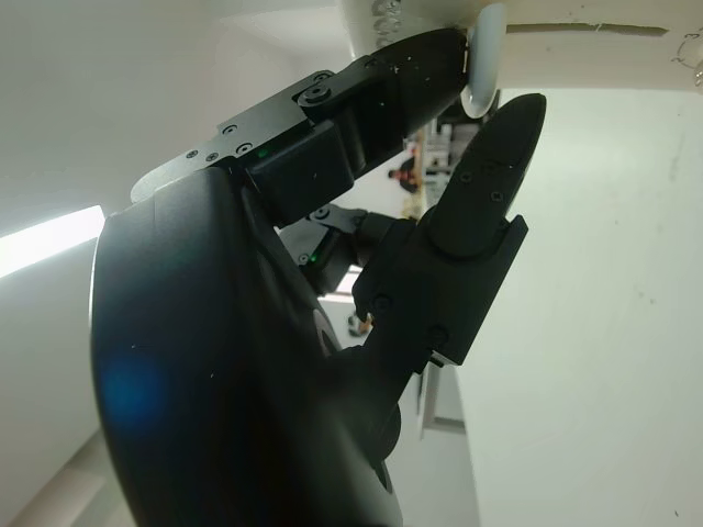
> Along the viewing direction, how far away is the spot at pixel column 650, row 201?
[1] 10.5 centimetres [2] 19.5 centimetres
[2] 19.5 centimetres
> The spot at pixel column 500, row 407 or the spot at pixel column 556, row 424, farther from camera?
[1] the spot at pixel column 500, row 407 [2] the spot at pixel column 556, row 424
[1] the spot at pixel column 500, row 407
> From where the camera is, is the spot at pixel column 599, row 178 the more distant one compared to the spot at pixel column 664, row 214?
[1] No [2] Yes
[2] Yes
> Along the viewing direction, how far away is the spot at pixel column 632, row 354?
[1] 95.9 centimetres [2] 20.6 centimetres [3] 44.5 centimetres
[2] 20.6 centimetres
